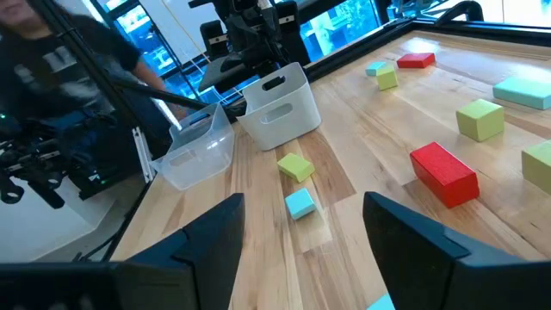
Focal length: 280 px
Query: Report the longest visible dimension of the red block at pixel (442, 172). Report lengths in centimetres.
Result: 6.6 cm
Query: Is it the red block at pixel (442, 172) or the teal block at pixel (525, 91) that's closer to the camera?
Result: the red block
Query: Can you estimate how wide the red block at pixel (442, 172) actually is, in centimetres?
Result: 3.9 cm
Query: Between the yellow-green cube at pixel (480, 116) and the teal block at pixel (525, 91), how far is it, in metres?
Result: 0.077 m
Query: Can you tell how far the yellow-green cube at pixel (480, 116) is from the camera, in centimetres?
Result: 28.9 cm
